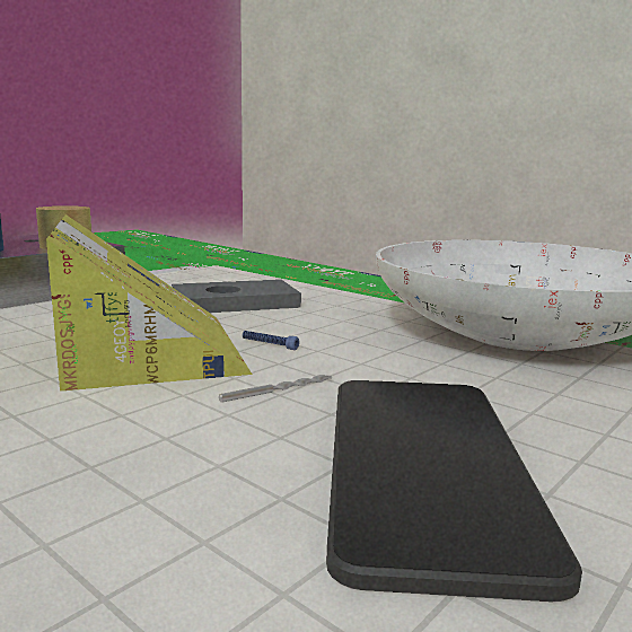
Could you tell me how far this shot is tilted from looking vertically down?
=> Around 75 degrees.
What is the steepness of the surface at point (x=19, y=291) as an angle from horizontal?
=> Around 90 degrees.
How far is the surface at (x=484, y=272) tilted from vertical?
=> Around 48 degrees.
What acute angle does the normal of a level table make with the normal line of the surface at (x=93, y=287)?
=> Around 90 degrees.
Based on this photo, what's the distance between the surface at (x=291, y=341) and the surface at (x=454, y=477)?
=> Around 19 centimetres.
